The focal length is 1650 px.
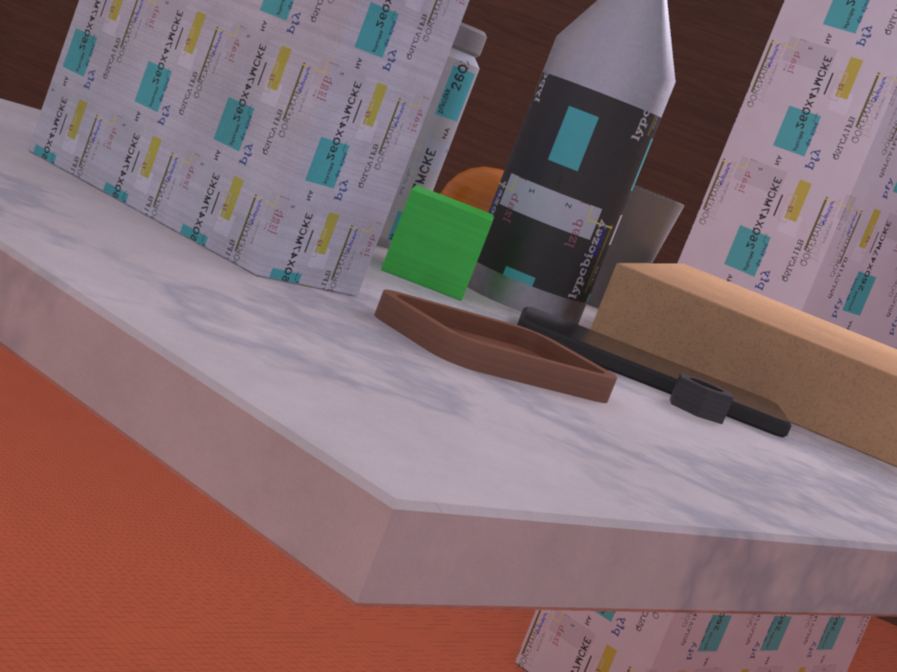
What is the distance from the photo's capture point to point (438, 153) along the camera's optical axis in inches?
36.84

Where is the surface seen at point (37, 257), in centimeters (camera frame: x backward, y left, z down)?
(-53.8, 13.4, -2.5)

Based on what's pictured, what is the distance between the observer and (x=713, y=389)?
2.538 feet

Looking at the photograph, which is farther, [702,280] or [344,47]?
[702,280]

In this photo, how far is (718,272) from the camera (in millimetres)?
2292

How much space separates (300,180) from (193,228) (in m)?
0.06

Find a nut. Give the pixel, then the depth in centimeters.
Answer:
[701,398], 75.4 centimeters

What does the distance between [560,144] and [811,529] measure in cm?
34.4

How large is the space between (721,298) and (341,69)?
33.8 centimetres

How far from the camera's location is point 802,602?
58.3 cm

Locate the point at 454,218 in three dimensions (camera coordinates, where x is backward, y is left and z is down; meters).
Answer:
(-0.832, -0.003, -0.059)

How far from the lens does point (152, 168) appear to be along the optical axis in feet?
2.35

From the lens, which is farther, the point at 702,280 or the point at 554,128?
the point at 702,280

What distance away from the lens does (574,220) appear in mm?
883

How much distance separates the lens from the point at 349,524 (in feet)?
1.38

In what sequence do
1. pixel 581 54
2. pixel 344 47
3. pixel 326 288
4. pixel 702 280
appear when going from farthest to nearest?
pixel 702 280
pixel 581 54
pixel 326 288
pixel 344 47

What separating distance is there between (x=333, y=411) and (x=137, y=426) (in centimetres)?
5.7

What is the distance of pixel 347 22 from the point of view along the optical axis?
0.65 meters

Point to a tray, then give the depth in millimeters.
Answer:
(490, 355), 647 millimeters
